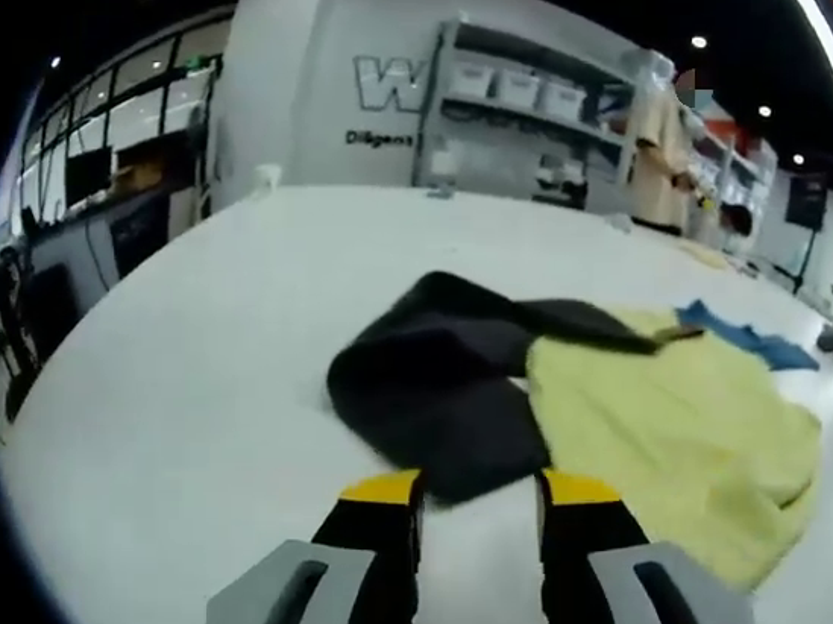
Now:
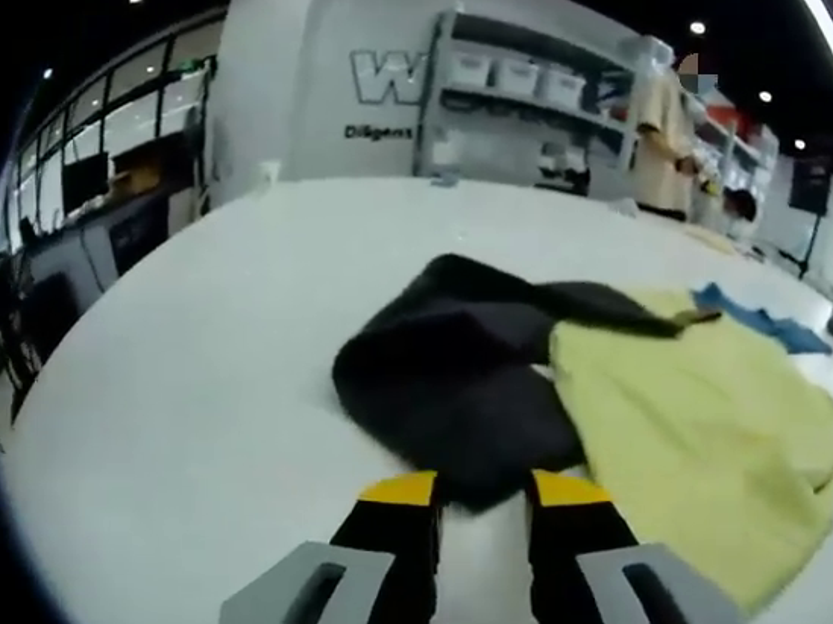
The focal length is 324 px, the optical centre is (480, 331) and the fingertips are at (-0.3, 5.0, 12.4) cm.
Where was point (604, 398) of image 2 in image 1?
[575, 412]
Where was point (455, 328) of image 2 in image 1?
[438, 343]
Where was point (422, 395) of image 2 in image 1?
[407, 404]
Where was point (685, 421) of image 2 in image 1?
[654, 436]
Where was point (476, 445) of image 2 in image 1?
[454, 451]
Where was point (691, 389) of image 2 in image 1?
[663, 405]
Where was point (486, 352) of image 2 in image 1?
[465, 366]
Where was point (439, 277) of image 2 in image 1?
[427, 293]
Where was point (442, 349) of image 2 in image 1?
[426, 362]
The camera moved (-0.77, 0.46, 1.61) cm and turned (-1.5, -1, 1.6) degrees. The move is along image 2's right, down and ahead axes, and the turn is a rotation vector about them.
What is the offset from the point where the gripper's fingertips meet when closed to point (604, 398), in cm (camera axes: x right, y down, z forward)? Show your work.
Match in image 1: (575, 412)
Lens distortion: too large to triangulate
Depth: about 16.9 cm
Right of the camera: about 7.0 cm
Down from the camera: about 3.8 cm
From the fingertips = (right, down, depth) - fingertips = (7.0, 3.8, 16.9) - (-0.3, 5.0, 12.4) = (7.3, -1.2, 4.5) cm
Between the fingers? no
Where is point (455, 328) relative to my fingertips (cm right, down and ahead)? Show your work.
Match in image 1: (438, 343)
Lens distortion: too large to triangulate
Depth: about 17.0 cm
Right of the camera = (x - centre x) * depth / focal length = (455 - 480) * 17.0 / 324 = -1.3 cm
Down from the camera = (y - centre y) * depth / focal length = (328 - 331) * 17.0 / 324 = -0.2 cm
From the fingertips = (right, down, depth) - fingertips = (-1.3, -0.2, 17.0) - (-0.3, 5.0, 12.4) = (-1.0, -5.2, 4.6) cm
Between the fingers? no
